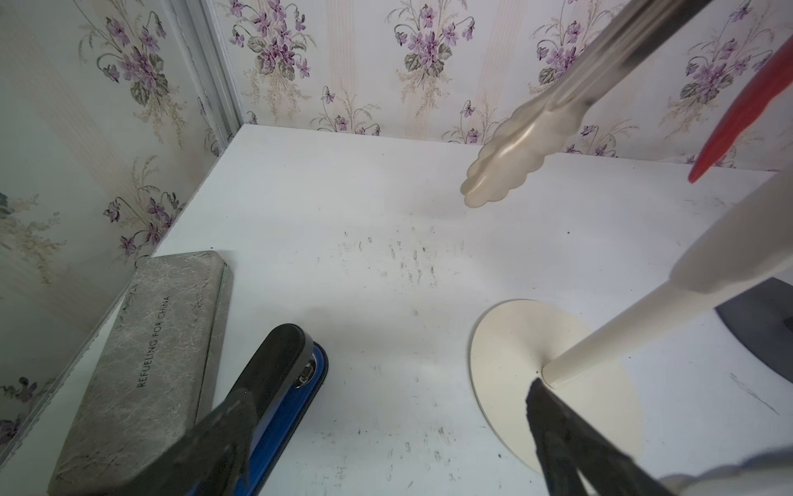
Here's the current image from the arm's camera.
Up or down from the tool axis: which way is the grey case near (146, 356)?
Down
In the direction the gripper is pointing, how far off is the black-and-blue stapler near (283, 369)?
Approximately 2.5 in
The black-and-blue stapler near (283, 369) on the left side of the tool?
Yep
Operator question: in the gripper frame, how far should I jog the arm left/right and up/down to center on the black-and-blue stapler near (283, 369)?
2.8 in left / 2.4 in down
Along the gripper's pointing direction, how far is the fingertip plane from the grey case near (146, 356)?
Approximately 3.2 in
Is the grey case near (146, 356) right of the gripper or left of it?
Left
